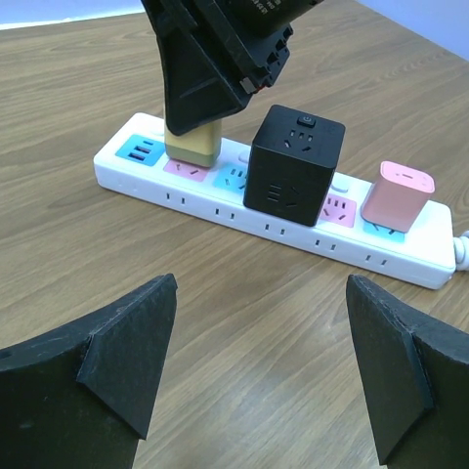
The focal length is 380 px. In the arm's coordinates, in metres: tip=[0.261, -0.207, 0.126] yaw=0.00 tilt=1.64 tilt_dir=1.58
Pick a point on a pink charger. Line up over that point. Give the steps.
Pink charger: pixel (398, 195)
Spot straight below the gripper: (237, 395)
Offset right in the picture ≈ 0.106 m
Offset up in the picture ≈ 0.127 m
Picture right, in the arm's axes = (cos(yaw), sin(yaw)) = (cos(0.00), sin(0.00)) = (1.000, 0.000)
Picture up, in the arm's axes = (-sin(yaw), cos(yaw)) = (0.000, 1.000)
Move = offset right × picture right + offset up × picture up = 0.106 × (1.000, 0.000) + 0.127 × (0.000, 1.000) = (0.106, 0.127) m
Goal = tip + move = (0.261, -0.207) + (0.106, 0.127) = (0.367, -0.080) m
Length of the move = √(0.106² + 0.127²) = 0.165 m
Lined up to begin with (within 0.02 m)? 0.165 ≥ 0.02, so no
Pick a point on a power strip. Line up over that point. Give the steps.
Power strip: pixel (133, 166)
Spot straight below the gripper: (237, 395)
Offset right in the picture ≈ -0.096 m
Offset up in the picture ≈ 0.159 m
Picture right, in the arm's axes = (cos(yaw), sin(yaw)) = (cos(0.00), sin(0.00)) = (1.000, 0.000)
Picture up, in the arm's axes = (-sin(yaw), cos(yaw)) = (0.000, 1.000)
Move = offset right × picture right + offset up × picture up = -0.096 × (1.000, 0.000) + 0.159 × (0.000, 1.000) = (-0.096, 0.159) m
Goal = tip + move = (0.261, -0.207) + (-0.096, 0.159) = (0.165, -0.048) m
Length of the move = √((-0.096)² + 0.159²) = 0.186 m
Lined up to begin with (within 0.02 m)? 0.186 ≥ 0.02, so no
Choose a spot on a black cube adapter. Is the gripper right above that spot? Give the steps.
Black cube adapter: pixel (296, 144)
Spot straight below the gripper: (237, 395)
Offset right in the picture ≈ 0.024 m
Offset up in the picture ≈ 0.135 m
Picture right, in the arm's axes = (cos(yaw), sin(yaw)) = (cos(0.00), sin(0.00)) = (1.000, 0.000)
Picture up, in the arm's axes = (-sin(yaw), cos(yaw)) = (0.000, 1.000)
Move = offset right × picture right + offset up × picture up = 0.024 × (1.000, 0.000) + 0.135 × (0.000, 1.000) = (0.024, 0.135) m
Goal = tip + move = (0.261, -0.207) + (0.024, 0.135) = (0.285, -0.072) m
Length of the move = √(0.024² + 0.135²) = 0.137 m
Lined up (within 0.02 m)? 0.137 ≥ 0.02, so no
